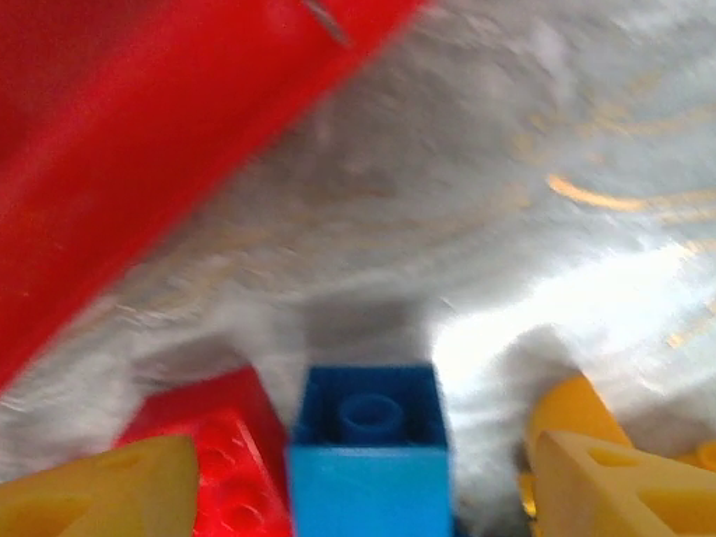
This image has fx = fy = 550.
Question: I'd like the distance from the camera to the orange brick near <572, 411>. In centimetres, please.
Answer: The camera is 12.4 centimetres from the orange brick near <572, 411>.

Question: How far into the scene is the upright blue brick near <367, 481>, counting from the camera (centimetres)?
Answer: 10.7 centimetres.

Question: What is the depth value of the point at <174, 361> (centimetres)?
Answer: I'd estimate 13.6 centimetres.

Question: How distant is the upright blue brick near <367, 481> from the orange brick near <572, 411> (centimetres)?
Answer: It's about 5.0 centimetres.

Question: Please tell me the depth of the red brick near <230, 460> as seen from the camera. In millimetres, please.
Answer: The depth is 121 millimetres.

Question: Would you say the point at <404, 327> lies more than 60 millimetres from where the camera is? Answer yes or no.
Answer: yes

